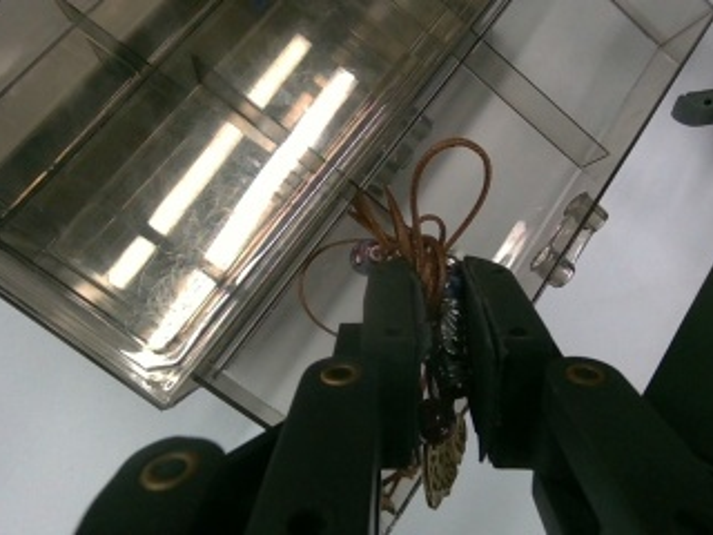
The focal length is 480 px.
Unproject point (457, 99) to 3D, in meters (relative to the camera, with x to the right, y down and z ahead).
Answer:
(0.056, -0.092, 0.259)

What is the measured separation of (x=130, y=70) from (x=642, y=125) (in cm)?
22.6

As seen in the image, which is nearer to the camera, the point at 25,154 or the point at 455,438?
the point at 455,438

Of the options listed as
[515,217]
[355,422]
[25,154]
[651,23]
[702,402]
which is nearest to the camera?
[355,422]

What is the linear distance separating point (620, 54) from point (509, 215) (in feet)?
0.419

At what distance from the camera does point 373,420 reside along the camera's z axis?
62mm

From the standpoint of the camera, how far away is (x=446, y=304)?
104 millimetres

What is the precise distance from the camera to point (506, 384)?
0.248 ft

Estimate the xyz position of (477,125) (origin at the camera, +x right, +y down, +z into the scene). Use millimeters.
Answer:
(67, -77, 259)

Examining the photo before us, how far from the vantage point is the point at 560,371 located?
0.232 feet

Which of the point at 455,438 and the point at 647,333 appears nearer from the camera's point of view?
the point at 455,438

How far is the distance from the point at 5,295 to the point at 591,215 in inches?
6.83

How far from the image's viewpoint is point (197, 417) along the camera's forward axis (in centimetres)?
22.2

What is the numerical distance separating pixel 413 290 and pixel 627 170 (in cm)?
23.6

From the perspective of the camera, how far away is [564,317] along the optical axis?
0.835 ft

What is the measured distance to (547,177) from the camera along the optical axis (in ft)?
0.860

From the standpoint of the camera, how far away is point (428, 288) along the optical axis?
0.108m
